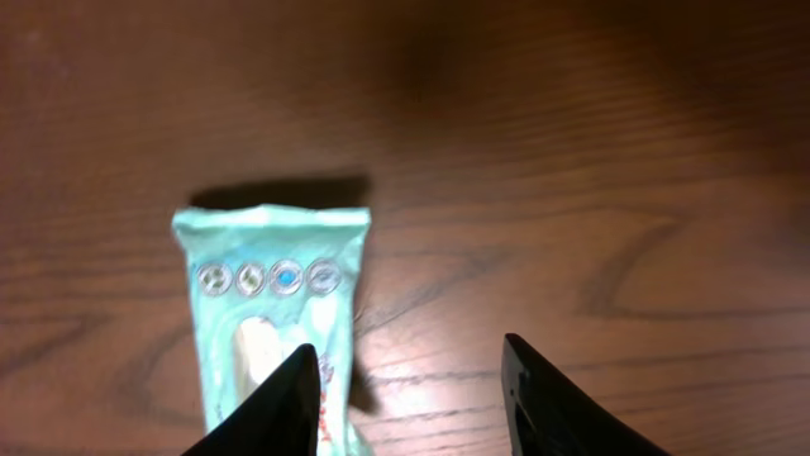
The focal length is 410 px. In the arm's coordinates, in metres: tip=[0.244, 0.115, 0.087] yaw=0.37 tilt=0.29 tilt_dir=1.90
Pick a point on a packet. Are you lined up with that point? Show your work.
Packet: at (274, 255)
Where the gripper would land: (399, 268)
Offset right in the picture ≈ -0.055 m
Offset up in the picture ≈ 0.011 m
Picture right, in the arm's axes = (cos(yaw), sin(yaw)) = (cos(0.37), sin(0.37)) = (0.932, 0.362)
Picture up, in the arm's axes = (-sin(yaw), cos(yaw)) = (-0.362, 0.932)
Move = offset right * picture right + offset up * picture up = -0.055 * (0.932, 0.362) + 0.011 * (-0.362, 0.932) = (-0.055, -0.010) m
Target = tip + move = (0.244, 0.115) + (-0.055, -0.010) = (0.189, 0.105) m
Distance to move = sqrt((-0.055)^2 + (-0.010)^2) = 0.056 m
Lined up (within 0.02 m)? 0.056 >= 0.02, so no
